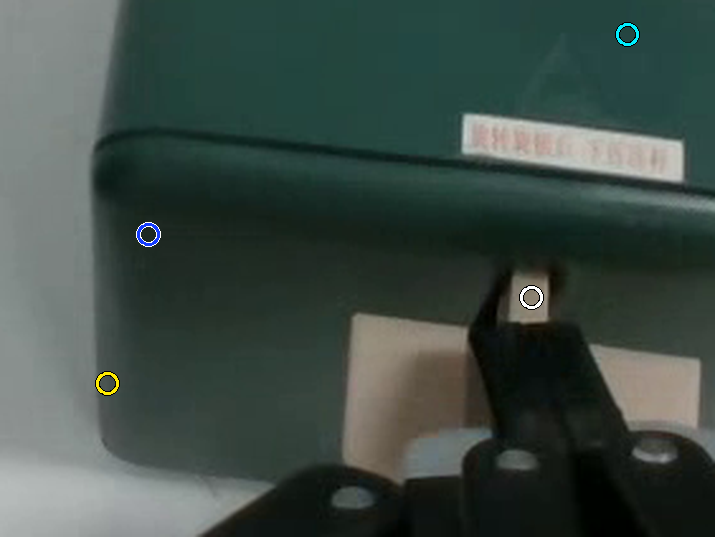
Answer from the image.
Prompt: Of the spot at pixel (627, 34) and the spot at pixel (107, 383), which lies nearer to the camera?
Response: The spot at pixel (627, 34), it seems.

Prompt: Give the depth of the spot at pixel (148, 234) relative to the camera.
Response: The depth is 0.228 metres.

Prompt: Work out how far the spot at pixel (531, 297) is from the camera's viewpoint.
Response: Somewhere near 0.225 metres.

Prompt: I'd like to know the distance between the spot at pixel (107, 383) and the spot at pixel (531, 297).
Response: About 0.107 metres.

